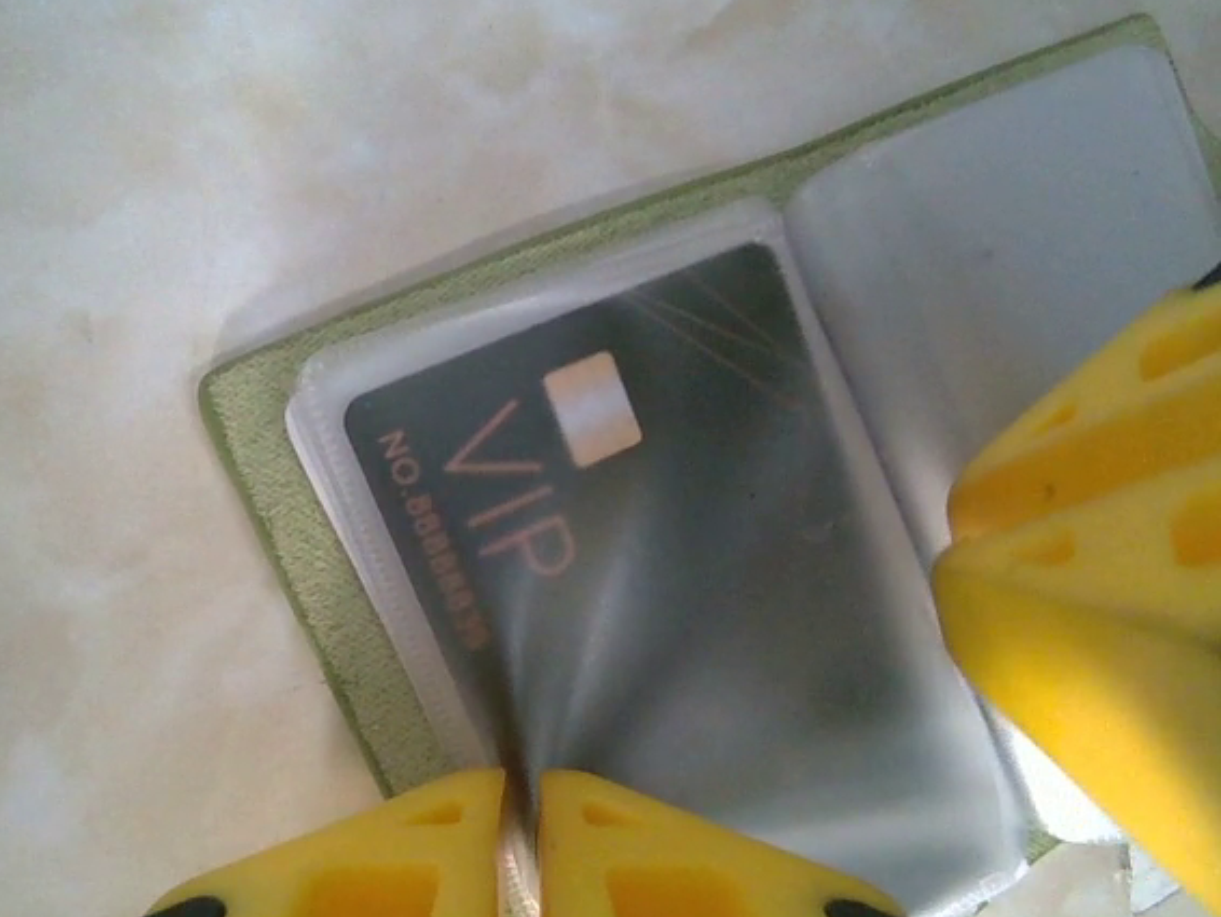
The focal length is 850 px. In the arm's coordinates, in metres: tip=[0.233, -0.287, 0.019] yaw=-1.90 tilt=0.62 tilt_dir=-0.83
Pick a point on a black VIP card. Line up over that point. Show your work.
Black VIP card: pixel (605, 486)
Going straight down, the gripper lands at: (503, 796)
Gap right in the image: about 0.008 m
Gap up in the image: about 0.036 m
Image right, in the arm's axes = (cos(yaw), sin(yaw)) = (cos(-1.90), sin(-1.90)) = (-0.323, -0.946)
Image up, in the arm's axes = (-sin(yaw), cos(yaw)) = (0.946, -0.323)
Move = gap right * image right + gap up * image up = 0.008 * (-0.323, -0.946) + 0.036 * (0.946, -0.323) = (0.031, -0.019) m
Goal = tip + move = (0.233, -0.287) + (0.031, -0.019) = (0.264, -0.306) m
Distance to move = sqrt(0.031^2 + (-0.019)^2) = 0.036 m
Lined up already (within 0.02 m)? 0.036 >= 0.02, so no
